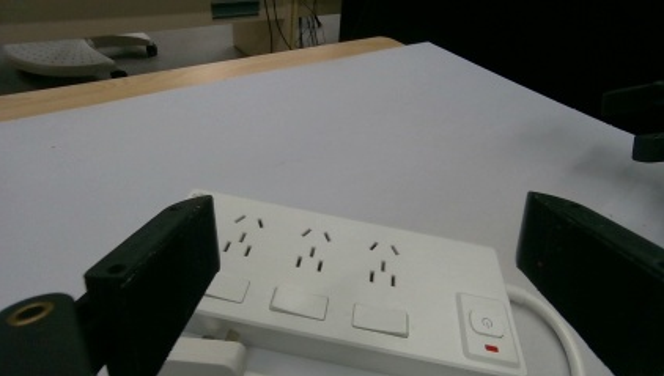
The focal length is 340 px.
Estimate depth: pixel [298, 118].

About 36.9 cm from the camera.

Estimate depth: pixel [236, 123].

About 34.7 cm from the camera.

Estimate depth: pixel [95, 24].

About 114.6 cm from the camera.

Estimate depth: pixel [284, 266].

About 19.8 cm from the camera.

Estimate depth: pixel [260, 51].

About 172.9 cm from the camera.

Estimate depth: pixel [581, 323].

About 7.6 cm from the camera.

